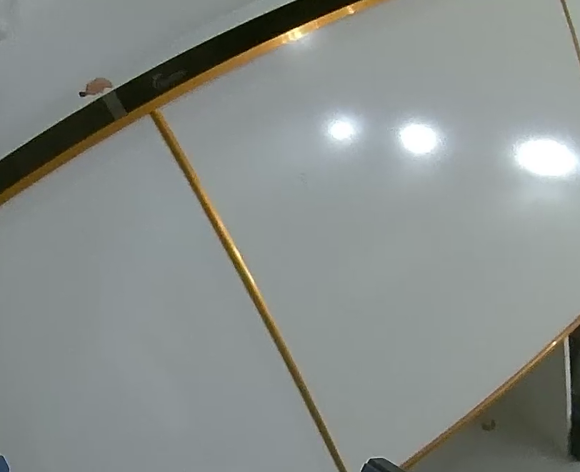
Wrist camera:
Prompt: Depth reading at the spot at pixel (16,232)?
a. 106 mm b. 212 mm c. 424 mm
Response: c. 424 mm

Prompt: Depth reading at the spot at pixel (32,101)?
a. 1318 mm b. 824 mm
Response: b. 824 mm

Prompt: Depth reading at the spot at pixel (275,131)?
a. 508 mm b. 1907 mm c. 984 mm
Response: a. 508 mm

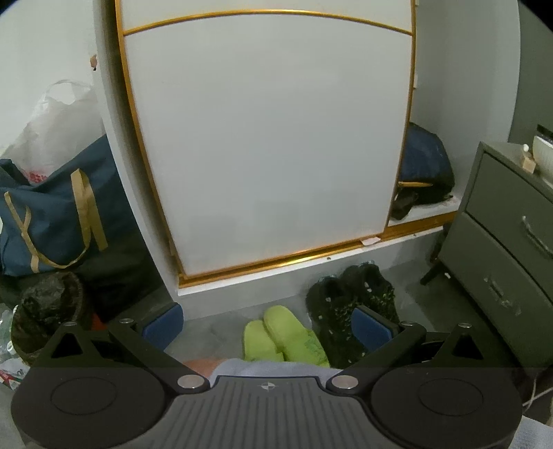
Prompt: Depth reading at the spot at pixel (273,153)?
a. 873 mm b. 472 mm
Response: b. 472 mm

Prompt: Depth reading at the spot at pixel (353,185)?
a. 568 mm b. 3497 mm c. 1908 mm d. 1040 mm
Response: a. 568 mm

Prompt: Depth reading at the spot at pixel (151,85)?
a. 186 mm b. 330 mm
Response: b. 330 mm

